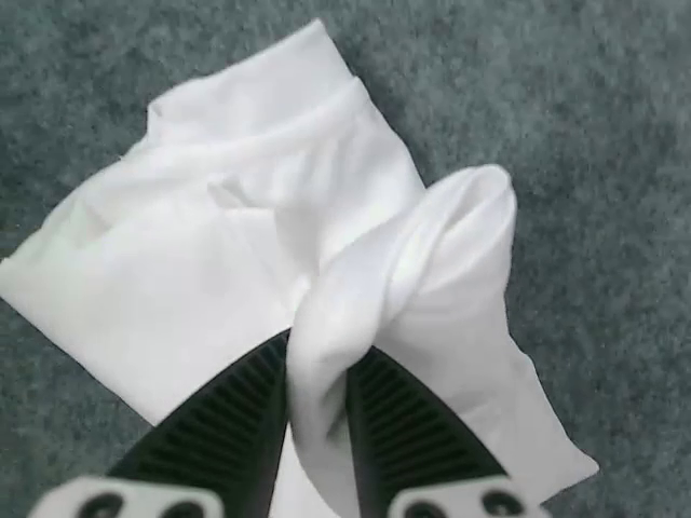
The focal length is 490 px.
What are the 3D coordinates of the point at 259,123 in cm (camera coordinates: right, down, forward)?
(-3.1, -4.4, 15.6)

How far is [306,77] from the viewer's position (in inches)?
6.15

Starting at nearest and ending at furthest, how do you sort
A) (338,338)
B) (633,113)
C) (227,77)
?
(338,338) → (227,77) → (633,113)

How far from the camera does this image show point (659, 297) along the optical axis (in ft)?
0.632

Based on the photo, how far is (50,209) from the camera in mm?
168

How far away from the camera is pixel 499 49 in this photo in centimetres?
17.0

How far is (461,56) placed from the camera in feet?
0.556

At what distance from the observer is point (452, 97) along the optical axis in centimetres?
17.2

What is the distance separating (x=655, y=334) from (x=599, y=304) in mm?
28

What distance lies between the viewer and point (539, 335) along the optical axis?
191 millimetres

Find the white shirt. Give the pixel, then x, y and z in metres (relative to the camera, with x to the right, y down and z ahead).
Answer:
(216, 271), at (-0.043, 0.004, 0.152)

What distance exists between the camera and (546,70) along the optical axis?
0.173m

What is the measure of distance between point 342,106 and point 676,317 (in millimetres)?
156

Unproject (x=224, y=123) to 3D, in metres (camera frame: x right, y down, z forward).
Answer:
(-0.042, -0.043, 0.155)

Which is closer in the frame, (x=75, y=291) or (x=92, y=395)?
(x=75, y=291)

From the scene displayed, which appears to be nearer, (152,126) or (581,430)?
(152,126)

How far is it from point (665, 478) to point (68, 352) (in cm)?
24.4

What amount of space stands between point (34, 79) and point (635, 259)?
224 millimetres
